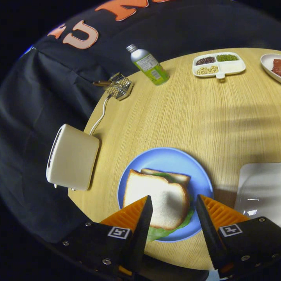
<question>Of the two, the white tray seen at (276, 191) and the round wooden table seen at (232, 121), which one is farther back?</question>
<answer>round wooden table</answer>
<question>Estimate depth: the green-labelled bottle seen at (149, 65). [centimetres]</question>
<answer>32.1</answer>
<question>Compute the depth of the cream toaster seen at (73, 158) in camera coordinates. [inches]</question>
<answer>15.0</answer>
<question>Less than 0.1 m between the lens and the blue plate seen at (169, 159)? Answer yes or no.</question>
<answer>No.</answer>
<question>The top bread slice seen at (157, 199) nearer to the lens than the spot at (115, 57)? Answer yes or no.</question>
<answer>Yes.</answer>
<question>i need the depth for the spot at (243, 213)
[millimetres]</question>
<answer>108</answer>
